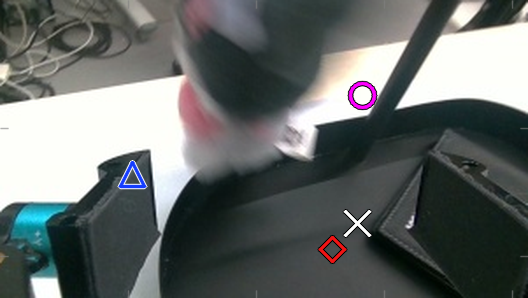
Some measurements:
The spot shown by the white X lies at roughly 8.9 inches from the camera.
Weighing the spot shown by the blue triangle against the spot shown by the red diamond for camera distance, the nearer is the spot shown by the blue triangle.
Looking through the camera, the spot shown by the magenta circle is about 12.6 inches away.
